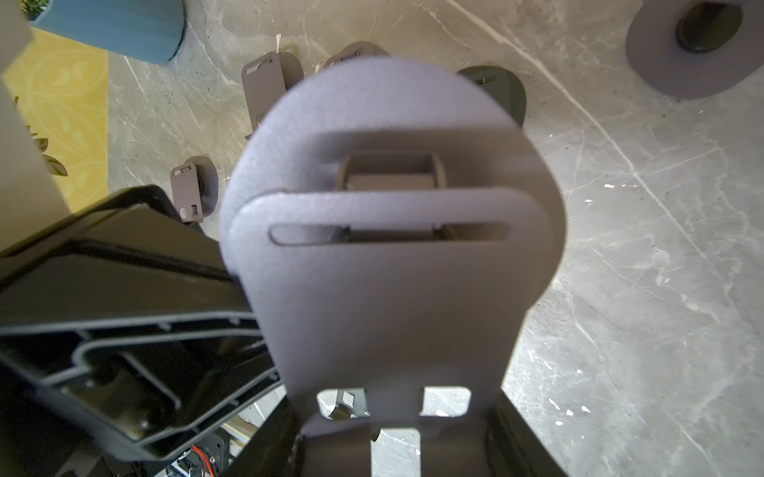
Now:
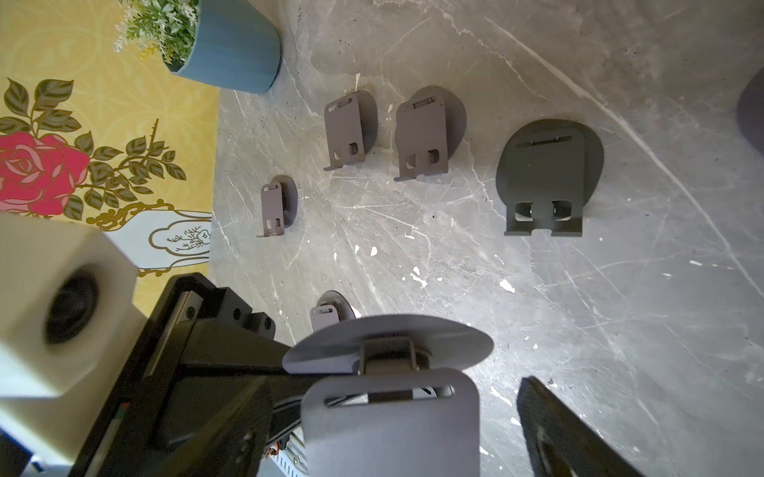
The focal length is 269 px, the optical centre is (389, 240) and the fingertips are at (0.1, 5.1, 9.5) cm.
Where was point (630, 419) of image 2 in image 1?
[571, 344]
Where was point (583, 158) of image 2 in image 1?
[509, 94]
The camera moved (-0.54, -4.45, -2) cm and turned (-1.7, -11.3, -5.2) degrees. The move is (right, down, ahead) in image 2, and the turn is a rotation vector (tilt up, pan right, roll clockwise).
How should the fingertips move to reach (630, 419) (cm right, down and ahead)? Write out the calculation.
In image 1: (571, 344)
Lens distortion: small, but non-square pixels can throw off triangulation
Depth by eye ~ 22.2 cm
Right of the camera ~ 19.8 cm
Down from the camera ~ 13.9 cm
From the fingertips = (right, down, depth) - fingertips = (19.8, 13.9, 22.2) - (0.1, 5.1, 9.5) = (19.7, 8.8, 12.7) cm
Would closing now pinch that exact spot? no
